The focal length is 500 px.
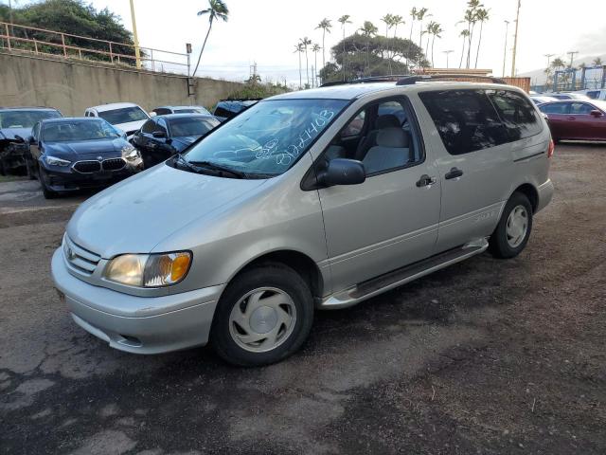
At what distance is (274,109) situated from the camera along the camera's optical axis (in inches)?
165

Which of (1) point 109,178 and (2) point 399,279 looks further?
(1) point 109,178

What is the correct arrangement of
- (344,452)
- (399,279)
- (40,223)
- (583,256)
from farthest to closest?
(40,223), (583,256), (399,279), (344,452)

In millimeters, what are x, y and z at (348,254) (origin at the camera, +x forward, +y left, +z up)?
(3469, -322, -189)

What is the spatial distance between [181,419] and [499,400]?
1.80 metres

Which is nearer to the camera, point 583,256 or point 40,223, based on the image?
point 583,256

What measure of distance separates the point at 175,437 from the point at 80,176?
6.89 metres

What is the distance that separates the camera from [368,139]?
3828mm

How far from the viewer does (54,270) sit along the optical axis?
3.42 metres

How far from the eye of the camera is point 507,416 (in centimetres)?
268

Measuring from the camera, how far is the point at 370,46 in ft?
251

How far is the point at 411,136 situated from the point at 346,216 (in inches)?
38.6

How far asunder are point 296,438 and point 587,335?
2.30m

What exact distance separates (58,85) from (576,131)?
23527 mm

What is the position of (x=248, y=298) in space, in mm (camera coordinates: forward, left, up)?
(3086, 339, -440)

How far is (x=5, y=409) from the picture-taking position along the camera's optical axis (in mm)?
2867

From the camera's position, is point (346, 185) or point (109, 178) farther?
point (109, 178)

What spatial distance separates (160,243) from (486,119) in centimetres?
320

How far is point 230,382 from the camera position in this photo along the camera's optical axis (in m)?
3.08

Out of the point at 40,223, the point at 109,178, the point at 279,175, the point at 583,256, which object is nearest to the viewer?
the point at 279,175

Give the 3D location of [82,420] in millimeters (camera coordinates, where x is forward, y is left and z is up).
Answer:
(2754, 1224, -1071)

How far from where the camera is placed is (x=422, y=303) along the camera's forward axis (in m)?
4.12

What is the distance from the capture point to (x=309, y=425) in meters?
2.66
